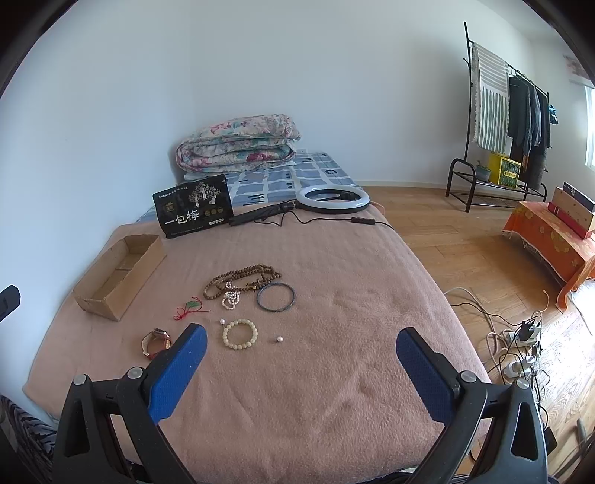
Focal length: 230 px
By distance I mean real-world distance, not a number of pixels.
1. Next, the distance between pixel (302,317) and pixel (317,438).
approximately 202 millimetres
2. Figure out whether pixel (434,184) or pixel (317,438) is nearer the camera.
pixel (317,438)
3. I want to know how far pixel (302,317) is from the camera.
approximately 377 millimetres
